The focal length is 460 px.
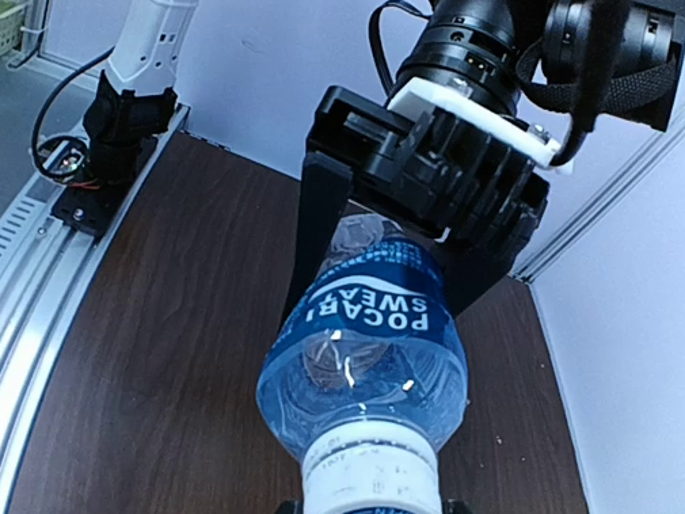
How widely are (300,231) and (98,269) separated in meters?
0.35

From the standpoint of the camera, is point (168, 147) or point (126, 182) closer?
point (126, 182)

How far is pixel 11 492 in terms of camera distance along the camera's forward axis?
0.861 feet

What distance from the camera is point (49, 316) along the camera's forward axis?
375mm

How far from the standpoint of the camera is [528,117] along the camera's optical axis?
0.67 meters

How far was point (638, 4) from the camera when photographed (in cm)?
14.2

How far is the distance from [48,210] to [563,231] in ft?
2.81

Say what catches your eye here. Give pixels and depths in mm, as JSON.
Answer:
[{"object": "bottle", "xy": [368, 343], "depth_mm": 115}]

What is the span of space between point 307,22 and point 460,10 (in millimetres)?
472

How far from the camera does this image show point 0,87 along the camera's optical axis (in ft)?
1.68

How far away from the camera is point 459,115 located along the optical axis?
0.14 meters

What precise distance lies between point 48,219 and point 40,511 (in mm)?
305

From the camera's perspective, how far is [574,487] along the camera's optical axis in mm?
556

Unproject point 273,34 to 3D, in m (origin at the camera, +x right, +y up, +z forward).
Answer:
(-0.101, 0.319, 0.605)

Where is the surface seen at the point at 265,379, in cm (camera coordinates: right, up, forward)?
(-2.1, -3.3, 12.1)

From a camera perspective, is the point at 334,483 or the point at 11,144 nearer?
the point at 334,483

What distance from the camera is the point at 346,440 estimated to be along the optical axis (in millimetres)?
91

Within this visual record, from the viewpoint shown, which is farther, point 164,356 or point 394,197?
point 164,356
